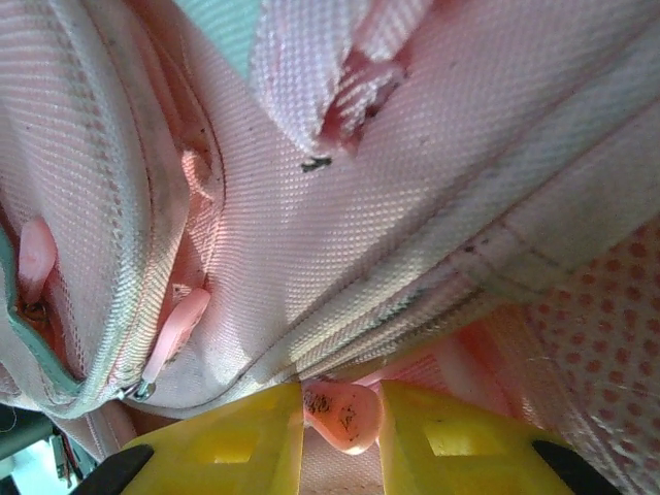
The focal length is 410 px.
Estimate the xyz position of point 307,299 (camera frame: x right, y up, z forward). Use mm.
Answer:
(-4, -9, 76)

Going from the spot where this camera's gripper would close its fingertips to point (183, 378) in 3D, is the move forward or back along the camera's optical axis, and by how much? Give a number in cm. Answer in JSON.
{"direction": "forward", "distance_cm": 2.6}

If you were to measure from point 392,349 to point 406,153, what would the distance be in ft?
0.118

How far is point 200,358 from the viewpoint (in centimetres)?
11.3

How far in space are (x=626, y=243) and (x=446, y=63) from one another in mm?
38

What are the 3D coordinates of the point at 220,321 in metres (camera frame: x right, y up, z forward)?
(-0.028, -0.018, 0.103)

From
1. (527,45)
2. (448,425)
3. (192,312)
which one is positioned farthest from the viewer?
(192,312)

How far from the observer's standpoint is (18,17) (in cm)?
6.8

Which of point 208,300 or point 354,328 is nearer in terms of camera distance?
point 354,328

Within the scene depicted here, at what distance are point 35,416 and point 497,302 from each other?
0.423 m

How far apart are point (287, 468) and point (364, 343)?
26mm

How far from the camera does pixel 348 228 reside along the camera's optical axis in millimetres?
67

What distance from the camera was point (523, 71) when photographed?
5.0cm

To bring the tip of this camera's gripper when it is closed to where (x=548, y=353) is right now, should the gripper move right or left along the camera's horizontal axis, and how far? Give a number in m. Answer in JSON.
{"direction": "right", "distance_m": 0.035}

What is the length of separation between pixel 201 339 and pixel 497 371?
0.247ft

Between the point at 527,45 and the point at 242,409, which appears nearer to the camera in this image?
the point at 527,45

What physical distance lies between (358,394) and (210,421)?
29 mm

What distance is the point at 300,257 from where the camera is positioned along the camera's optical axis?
74mm

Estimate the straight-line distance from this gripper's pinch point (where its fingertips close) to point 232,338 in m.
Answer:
0.030

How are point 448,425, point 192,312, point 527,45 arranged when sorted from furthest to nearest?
point 192,312
point 448,425
point 527,45

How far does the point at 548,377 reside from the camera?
7.0 cm

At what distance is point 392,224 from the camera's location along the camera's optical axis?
6.3cm

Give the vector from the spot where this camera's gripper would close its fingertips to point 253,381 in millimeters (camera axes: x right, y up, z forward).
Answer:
(-20, 4, 4)

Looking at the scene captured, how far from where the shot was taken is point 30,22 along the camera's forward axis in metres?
0.067

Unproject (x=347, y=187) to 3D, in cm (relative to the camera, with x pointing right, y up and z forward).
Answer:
(0.3, 1.0, 6.5)

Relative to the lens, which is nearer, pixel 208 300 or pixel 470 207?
pixel 470 207

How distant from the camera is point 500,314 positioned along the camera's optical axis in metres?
0.072
